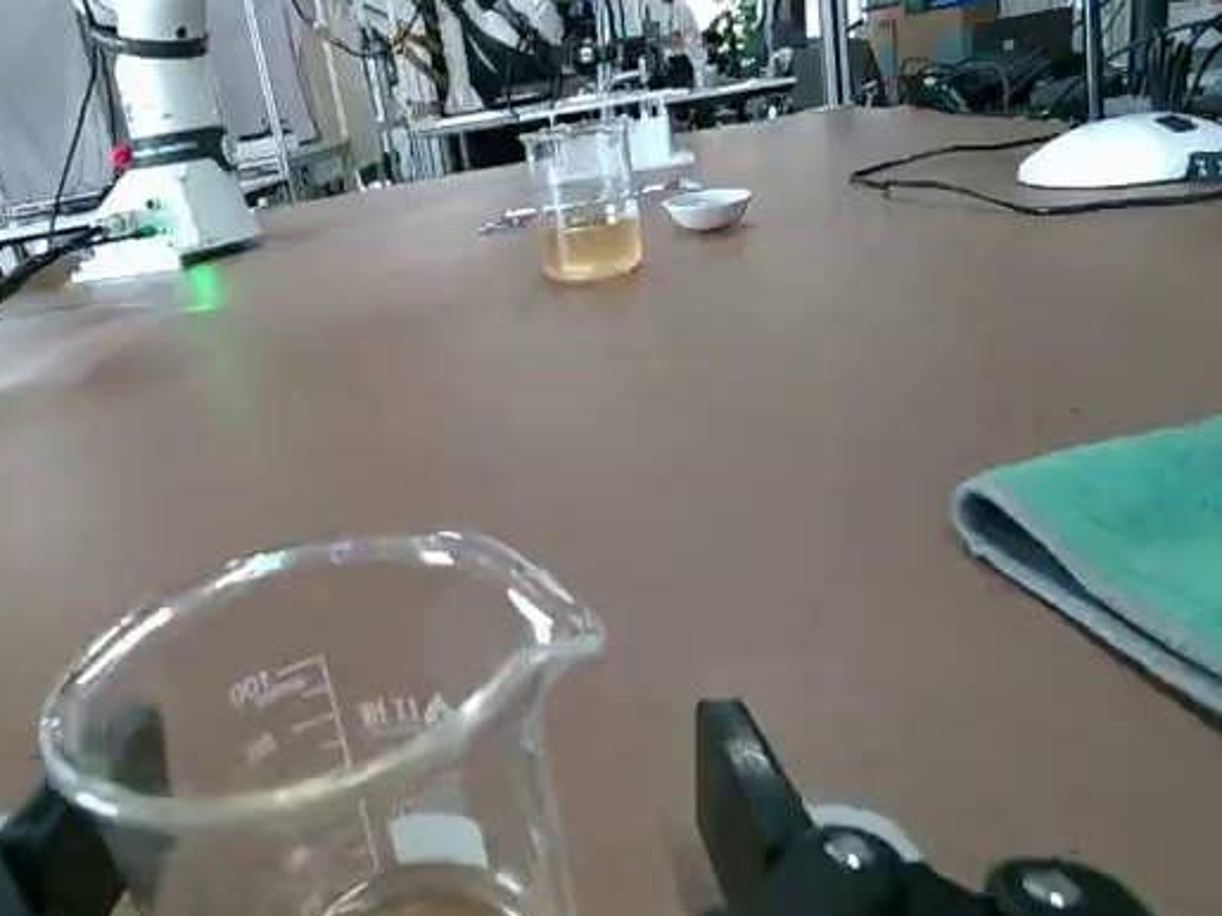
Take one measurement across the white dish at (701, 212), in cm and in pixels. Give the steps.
Physical span ≈ 5.9 cm
Edges: (667, 211), (746, 211)
Apparent span = 746 - 667 = 79 px
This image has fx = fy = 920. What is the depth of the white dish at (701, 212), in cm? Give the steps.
Depth = focal length * physical span / apparent span = 920 * 5.9 / 79 = 68.7 cm
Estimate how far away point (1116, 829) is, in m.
0.149
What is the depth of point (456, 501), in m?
0.318
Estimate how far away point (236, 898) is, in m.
0.115
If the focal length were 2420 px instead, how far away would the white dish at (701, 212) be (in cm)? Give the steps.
Depth = focal length * physical span / apparent span = 2420 * 5.9 / 79 = 180.7 cm
